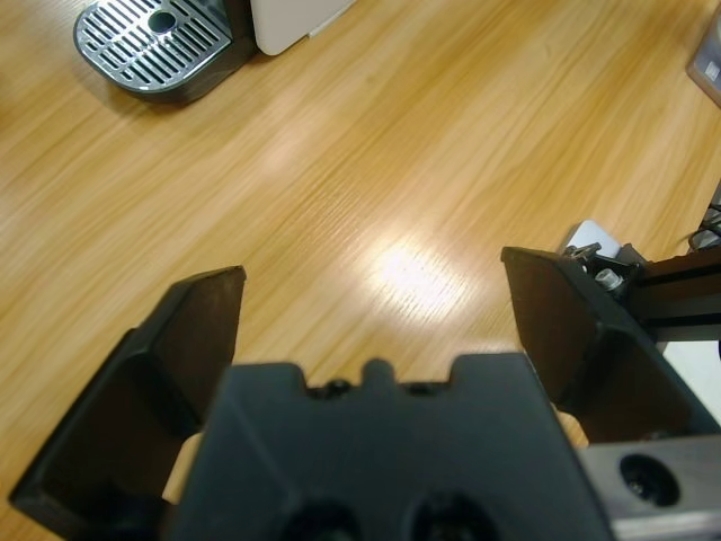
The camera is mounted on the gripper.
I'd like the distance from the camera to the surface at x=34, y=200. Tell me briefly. The surface at x=34, y=200 appears at a camera distance of 8 inches.
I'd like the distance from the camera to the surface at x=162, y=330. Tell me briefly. The surface at x=162, y=330 appears at a camera distance of 3 inches.
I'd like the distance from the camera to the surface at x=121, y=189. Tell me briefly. The surface at x=121, y=189 appears at a camera distance of 9 inches.
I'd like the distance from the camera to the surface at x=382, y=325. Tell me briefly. The surface at x=382, y=325 appears at a camera distance of 10 inches.
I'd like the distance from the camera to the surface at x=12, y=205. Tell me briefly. The surface at x=12, y=205 appears at a camera distance of 8 inches.
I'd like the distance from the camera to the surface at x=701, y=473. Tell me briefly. The surface at x=701, y=473 appears at a camera distance of 2 inches.
